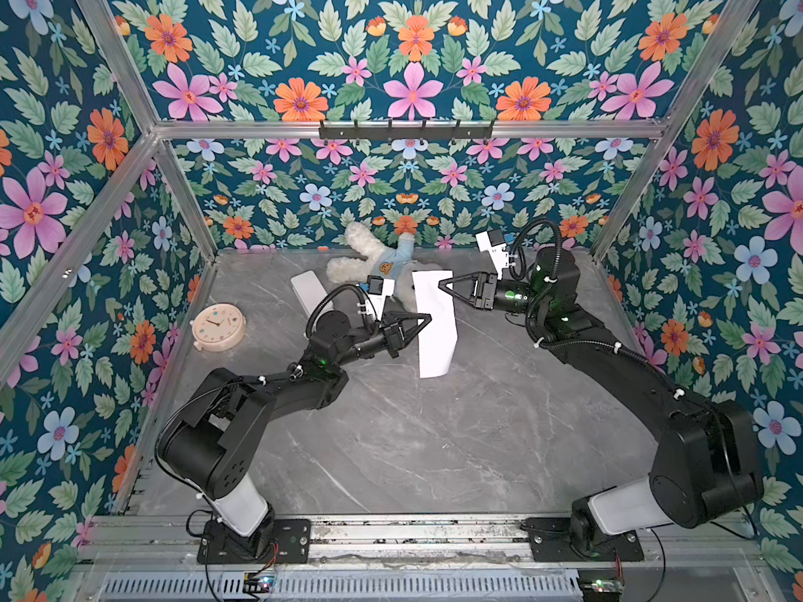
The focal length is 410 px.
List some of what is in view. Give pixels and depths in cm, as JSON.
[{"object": "beige round clock", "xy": [216, 327], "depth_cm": 102.3}, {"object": "black hook rail", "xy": [356, 132], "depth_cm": 93.5}]
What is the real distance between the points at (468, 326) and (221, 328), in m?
0.63
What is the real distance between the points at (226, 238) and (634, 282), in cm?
117.2
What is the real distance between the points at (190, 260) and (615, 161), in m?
1.18
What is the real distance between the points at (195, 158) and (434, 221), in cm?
65.6
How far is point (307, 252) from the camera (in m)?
1.25
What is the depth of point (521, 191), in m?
1.09
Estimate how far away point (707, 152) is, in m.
0.86
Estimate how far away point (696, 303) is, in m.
0.89
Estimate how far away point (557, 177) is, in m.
1.07
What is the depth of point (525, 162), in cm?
103.8
